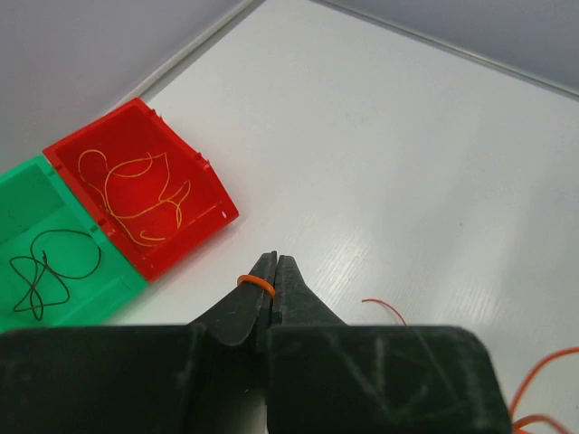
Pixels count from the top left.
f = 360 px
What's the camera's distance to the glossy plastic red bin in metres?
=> Around 0.394 m.
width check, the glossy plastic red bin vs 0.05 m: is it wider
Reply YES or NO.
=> YES.
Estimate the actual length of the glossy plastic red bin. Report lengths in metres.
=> Around 0.182 m.
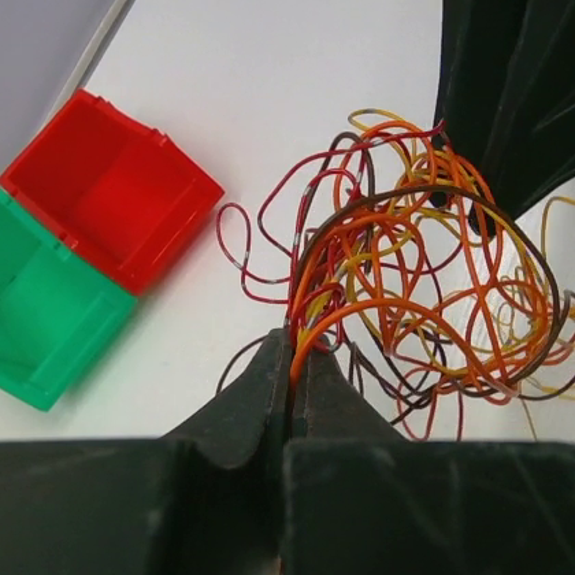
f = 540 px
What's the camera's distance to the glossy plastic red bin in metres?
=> Around 0.558 m.
